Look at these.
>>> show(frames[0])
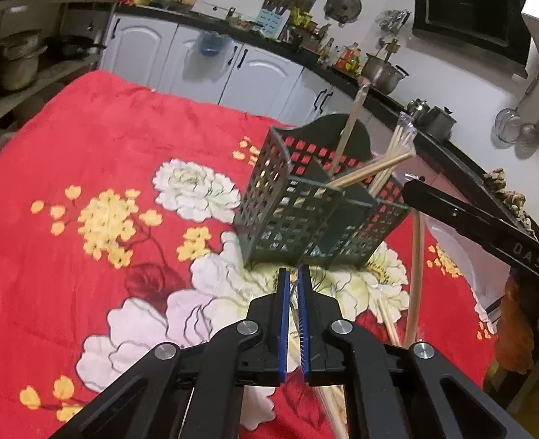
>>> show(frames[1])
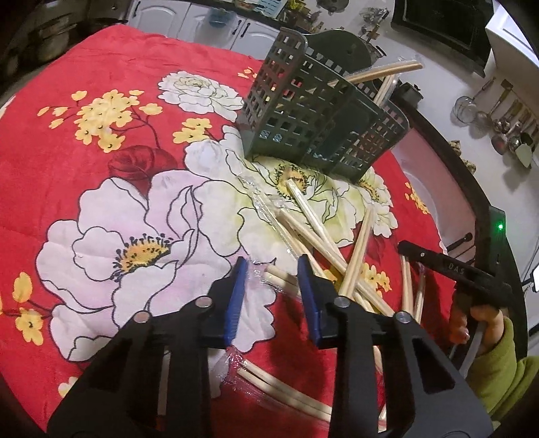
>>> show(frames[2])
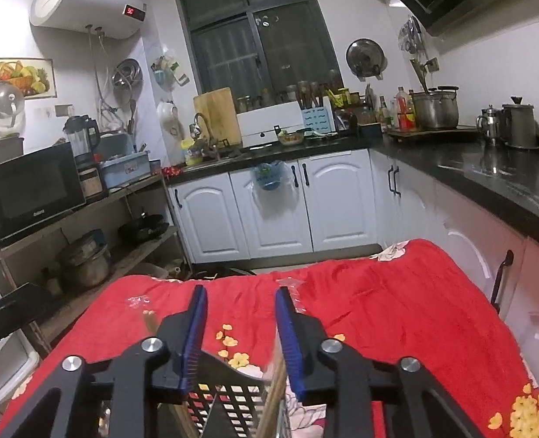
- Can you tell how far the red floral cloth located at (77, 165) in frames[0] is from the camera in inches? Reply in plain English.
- 9.8 inches or so.
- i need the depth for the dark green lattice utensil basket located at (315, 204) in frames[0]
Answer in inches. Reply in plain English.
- Around 9.3 inches.
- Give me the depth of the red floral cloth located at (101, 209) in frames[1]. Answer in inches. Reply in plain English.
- That's 3.7 inches.
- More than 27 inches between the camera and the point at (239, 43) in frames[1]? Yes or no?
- yes
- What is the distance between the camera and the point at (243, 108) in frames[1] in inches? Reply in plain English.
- Roughly 8.1 inches.
